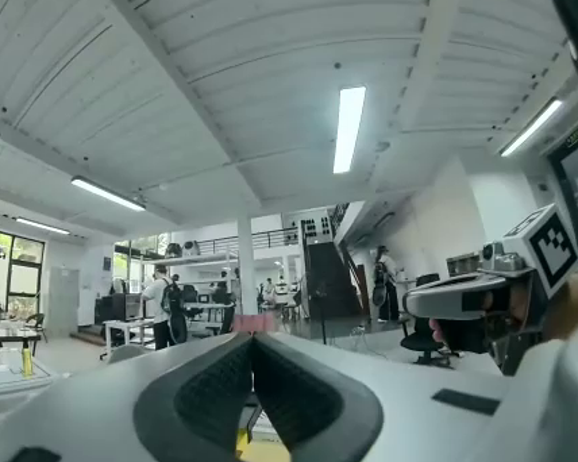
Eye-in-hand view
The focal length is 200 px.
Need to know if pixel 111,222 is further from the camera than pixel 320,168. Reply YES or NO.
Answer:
YES
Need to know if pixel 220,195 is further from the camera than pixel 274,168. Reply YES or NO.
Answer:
YES
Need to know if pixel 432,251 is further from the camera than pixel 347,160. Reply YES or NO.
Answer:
YES
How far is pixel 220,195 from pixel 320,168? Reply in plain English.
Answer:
Close to 5.7 ft.
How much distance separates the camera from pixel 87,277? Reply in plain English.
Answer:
I'd estimate 12.3 ft.
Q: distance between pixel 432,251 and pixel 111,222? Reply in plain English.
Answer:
Close to 23.1 ft.
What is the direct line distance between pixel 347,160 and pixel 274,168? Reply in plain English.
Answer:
roughly 3.7 ft
